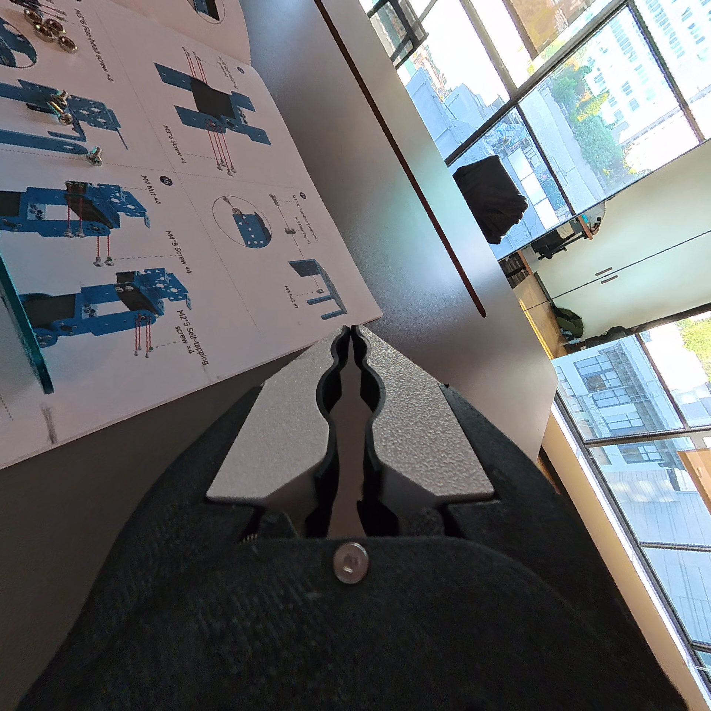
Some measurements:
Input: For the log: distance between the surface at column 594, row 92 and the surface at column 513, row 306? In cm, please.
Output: Roughly 324.2 cm.
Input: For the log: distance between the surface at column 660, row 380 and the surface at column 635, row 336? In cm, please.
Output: Roughly 44.7 cm.
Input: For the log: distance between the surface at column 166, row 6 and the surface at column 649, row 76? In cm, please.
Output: Roughly 353.7 cm.
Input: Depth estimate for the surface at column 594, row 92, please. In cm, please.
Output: Roughly 237.1 cm from the viewpoint.
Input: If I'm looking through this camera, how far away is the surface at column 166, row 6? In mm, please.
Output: It's about 175 mm away.
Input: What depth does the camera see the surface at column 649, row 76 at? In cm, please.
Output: The camera is 218.1 cm from the surface at column 649, row 76.
